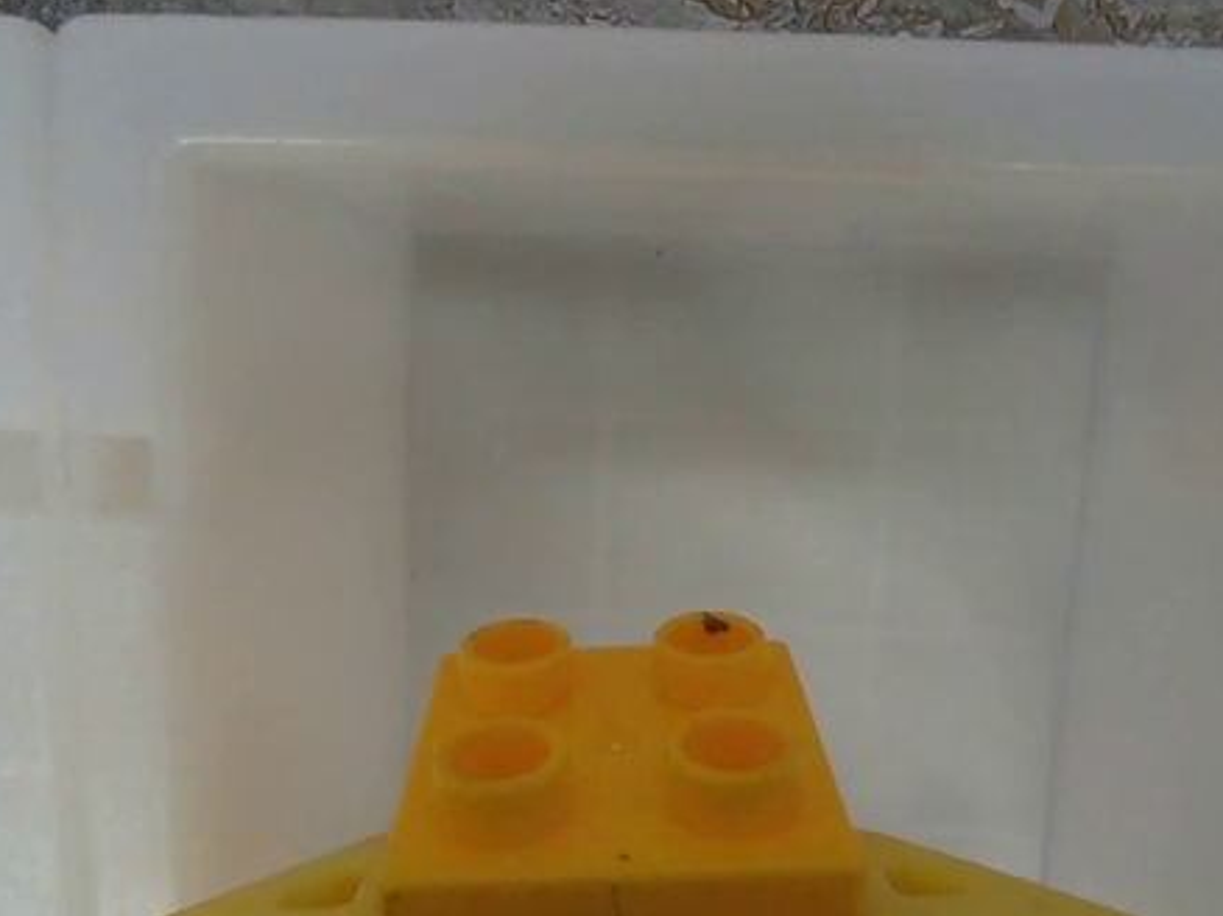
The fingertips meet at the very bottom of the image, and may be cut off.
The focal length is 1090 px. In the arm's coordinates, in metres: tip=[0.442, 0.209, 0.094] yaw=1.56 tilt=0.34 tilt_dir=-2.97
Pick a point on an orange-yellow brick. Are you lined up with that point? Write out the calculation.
Orange-yellow brick: pixel (618, 769)
Where the gripper would land: (627, 888)
Gap right in the image ≈ 0.000 m
Gap up in the image ≈ 0.014 m
Image right, in the arm's axes = (cos(yaw), sin(yaw)) = (cos(1.56), sin(1.56)) = (0.011, 1.000)
Image up, in the arm's axes = (-sin(yaw), cos(yaw)) = (-1.000, 0.011)
Move = gap right * image right + gap up * image up = 0.000 * (0.011, 1.000) + 0.014 * (-1.000, 0.011) = (-0.014, 0.000) m
Goal = tip + move = (0.442, 0.209) + (-0.014, 0.000) = (0.428, 0.209) m
Distance to move = sqrt((-0.014)^2 + 0.000^2) = 0.014 m
Lined up (within 0.02 m)? 0.014 < 0.02, so yes
